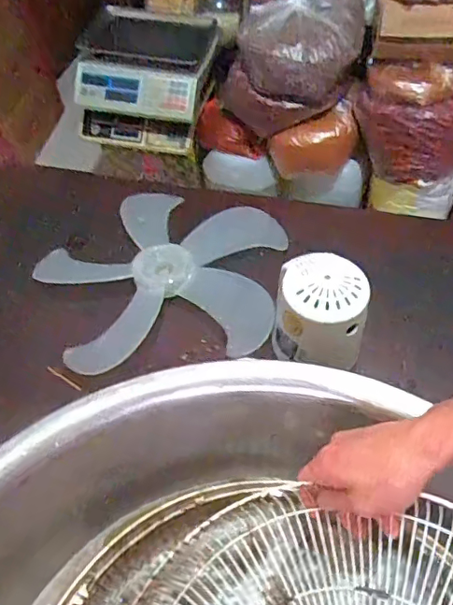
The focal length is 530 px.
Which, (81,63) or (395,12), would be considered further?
(81,63)

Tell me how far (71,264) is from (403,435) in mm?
568

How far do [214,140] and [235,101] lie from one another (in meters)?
0.127

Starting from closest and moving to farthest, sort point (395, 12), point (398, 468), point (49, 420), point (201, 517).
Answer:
point (398, 468) < point (49, 420) < point (201, 517) < point (395, 12)

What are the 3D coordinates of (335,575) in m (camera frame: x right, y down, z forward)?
(0.098, 0.246, 0.472)

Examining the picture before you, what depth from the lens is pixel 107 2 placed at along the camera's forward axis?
4.607ft

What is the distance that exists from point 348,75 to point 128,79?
0.544 m

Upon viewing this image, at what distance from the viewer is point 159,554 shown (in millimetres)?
543

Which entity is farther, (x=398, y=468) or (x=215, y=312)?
(x=215, y=312)

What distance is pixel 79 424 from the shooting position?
0.487 meters

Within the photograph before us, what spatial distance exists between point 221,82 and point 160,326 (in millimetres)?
800

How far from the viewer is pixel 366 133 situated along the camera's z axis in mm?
1297

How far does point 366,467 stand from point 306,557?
13.1cm

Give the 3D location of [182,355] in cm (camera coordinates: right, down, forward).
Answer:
(-5.9, 7.1, 71.6)

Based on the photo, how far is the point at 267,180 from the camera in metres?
1.471

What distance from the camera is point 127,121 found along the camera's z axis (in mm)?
1422

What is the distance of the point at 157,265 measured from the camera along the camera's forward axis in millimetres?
776

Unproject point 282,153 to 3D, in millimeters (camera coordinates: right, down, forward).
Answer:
(146, -385, 1393)

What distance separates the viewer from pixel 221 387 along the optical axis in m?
0.510

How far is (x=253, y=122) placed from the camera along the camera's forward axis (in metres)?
1.345

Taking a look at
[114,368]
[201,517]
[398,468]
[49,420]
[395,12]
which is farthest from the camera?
[395,12]

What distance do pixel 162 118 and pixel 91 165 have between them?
327 millimetres

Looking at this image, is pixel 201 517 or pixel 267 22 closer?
pixel 201 517
